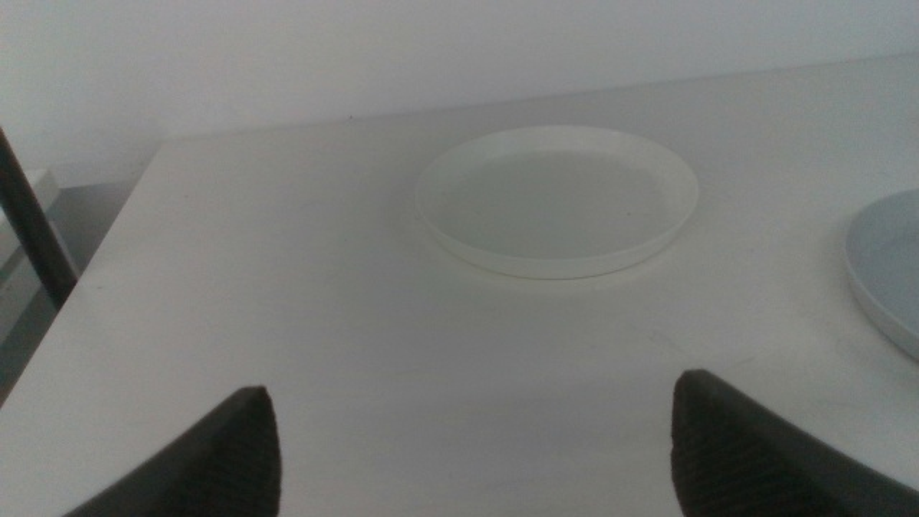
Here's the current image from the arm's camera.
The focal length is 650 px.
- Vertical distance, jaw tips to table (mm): 139
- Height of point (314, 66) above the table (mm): 55
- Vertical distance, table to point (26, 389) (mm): 0
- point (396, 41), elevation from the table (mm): 69
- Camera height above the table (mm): 230
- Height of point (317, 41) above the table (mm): 76
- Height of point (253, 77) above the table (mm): 52
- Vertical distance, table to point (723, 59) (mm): 19
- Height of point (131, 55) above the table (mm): 81
